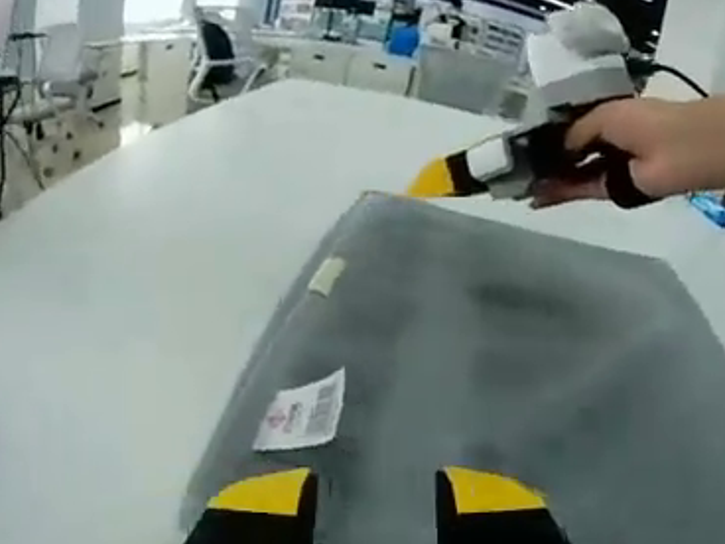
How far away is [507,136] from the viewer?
257 millimetres

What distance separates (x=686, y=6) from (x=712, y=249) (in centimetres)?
382.4

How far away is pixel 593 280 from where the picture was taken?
0.34m

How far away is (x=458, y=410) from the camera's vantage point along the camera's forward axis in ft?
0.66

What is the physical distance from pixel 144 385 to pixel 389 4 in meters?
6.66

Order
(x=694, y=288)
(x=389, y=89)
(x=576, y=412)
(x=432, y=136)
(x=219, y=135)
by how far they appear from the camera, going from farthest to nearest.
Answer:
(x=389, y=89), (x=432, y=136), (x=219, y=135), (x=694, y=288), (x=576, y=412)

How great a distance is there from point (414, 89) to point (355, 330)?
2.31m

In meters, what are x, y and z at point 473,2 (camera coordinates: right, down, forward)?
(1.615, -4.138, 5.274)

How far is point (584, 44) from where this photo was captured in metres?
0.21

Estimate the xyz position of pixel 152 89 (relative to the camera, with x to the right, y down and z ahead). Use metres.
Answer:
(-1.774, -1.518, 2.943)

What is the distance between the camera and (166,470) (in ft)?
0.48

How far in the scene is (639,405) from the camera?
0.22 meters

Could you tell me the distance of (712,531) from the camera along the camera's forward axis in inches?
5.24

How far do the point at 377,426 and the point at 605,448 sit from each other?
0.13 meters

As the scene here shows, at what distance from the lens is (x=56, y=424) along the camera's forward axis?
0.15 m

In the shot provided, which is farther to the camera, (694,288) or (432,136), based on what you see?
(432,136)

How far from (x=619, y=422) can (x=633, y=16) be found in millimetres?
6601

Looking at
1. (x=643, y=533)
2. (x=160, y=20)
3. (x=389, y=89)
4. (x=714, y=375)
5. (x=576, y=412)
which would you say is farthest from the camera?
(x=160, y=20)

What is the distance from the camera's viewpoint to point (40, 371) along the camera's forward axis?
0.17 meters

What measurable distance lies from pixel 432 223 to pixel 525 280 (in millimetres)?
104

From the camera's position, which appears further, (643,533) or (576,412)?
(576,412)

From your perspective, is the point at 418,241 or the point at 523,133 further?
the point at 418,241

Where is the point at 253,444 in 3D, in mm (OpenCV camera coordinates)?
(-48, 74, 166)
